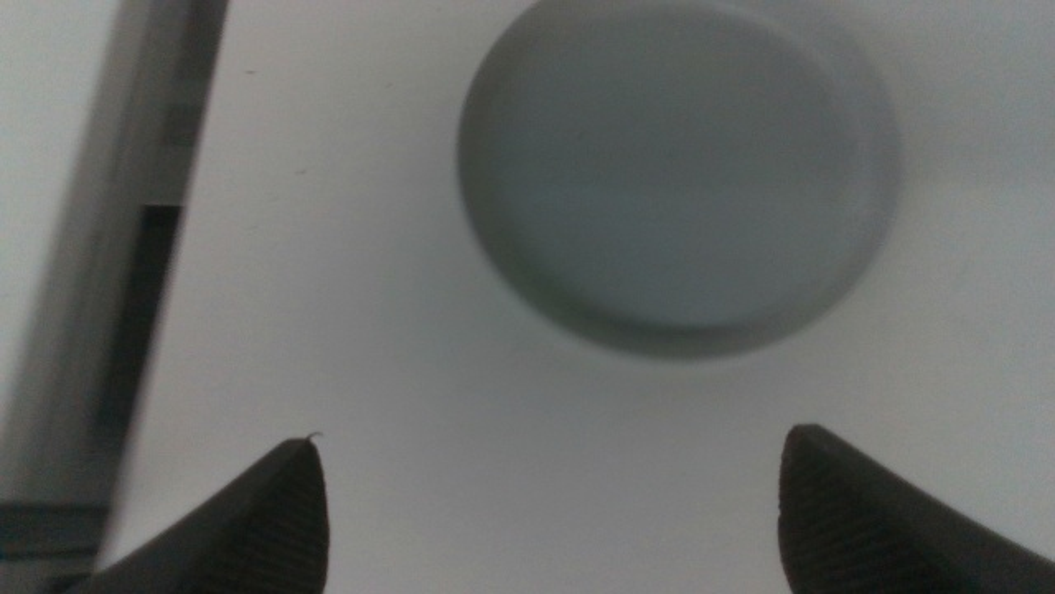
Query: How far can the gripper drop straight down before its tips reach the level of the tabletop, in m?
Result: 0.179
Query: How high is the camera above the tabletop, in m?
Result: 0.302
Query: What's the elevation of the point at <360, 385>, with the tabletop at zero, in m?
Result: 0.000
